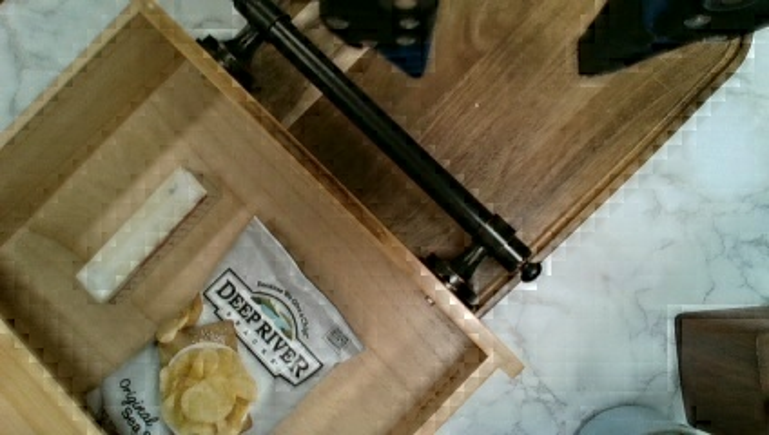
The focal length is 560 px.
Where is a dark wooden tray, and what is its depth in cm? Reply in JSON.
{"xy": [508, 116], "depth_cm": 45.8}
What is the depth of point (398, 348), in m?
0.435
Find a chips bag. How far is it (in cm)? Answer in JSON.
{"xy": [245, 334], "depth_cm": 41.1}
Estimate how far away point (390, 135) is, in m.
0.391
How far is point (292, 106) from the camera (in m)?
0.473
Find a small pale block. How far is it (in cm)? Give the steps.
Location: (140, 236)
Edges: (88, 291), (195, 177)
Span in pixels = sqrt((195 - 88)^2 + (291 - 177)^2) = 156 px
Physical span: about 11.6 cm
Distance from the camera = focal length * physical span / span in pixels = 560 * 11.6 / 156 = 41.6 cm
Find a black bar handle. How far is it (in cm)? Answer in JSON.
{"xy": [390, 136], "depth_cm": 39.1}
